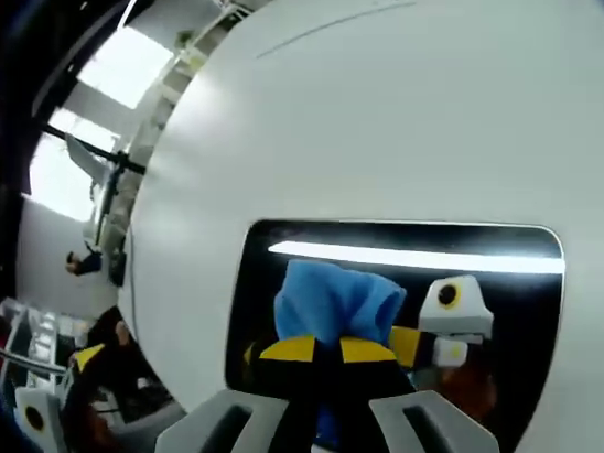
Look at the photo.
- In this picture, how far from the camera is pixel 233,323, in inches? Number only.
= 7.2
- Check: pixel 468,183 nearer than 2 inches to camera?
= No
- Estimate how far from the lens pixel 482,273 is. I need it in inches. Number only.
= 3.6
